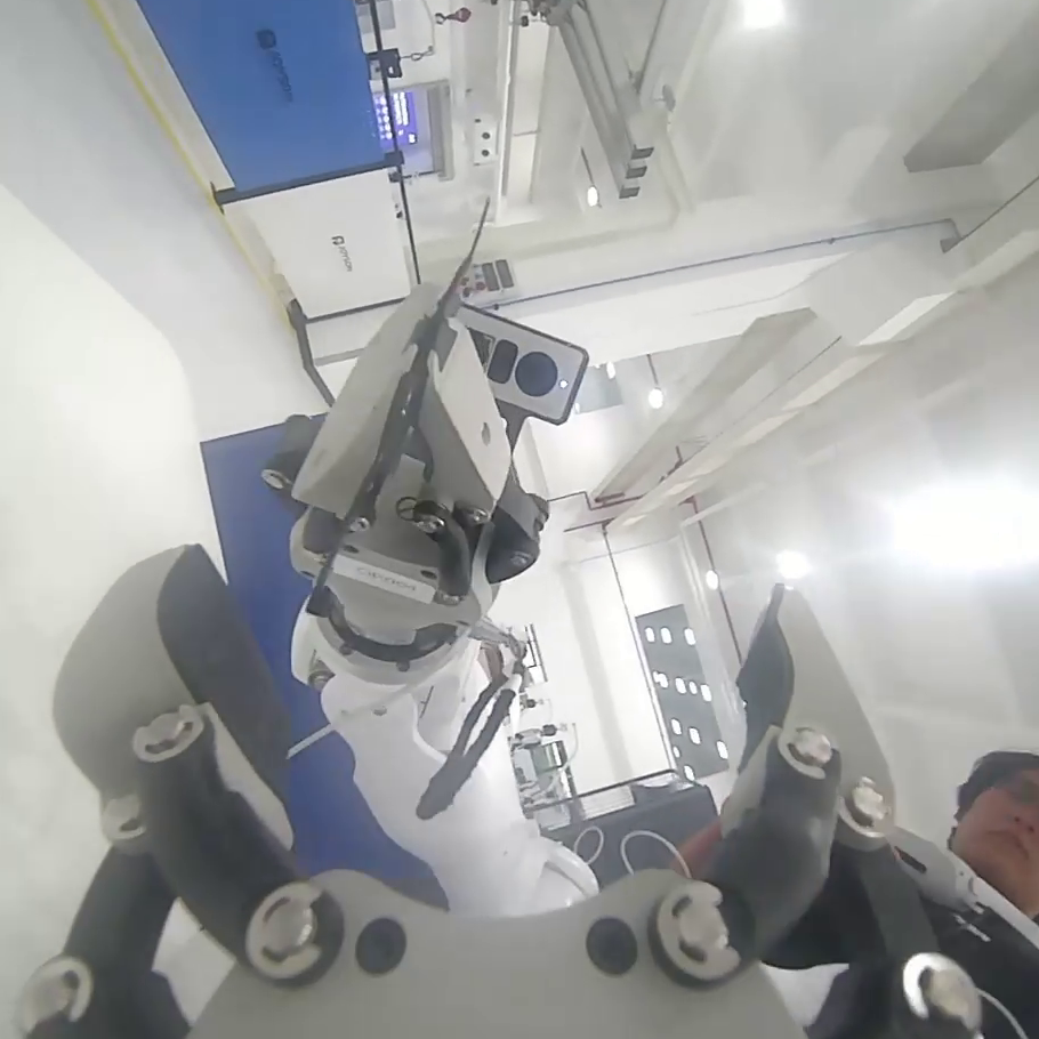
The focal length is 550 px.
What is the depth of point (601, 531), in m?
8.622
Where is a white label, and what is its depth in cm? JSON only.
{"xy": [419, 590], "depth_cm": 18.5}
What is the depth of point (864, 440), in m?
5.992
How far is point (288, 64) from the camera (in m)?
2.505
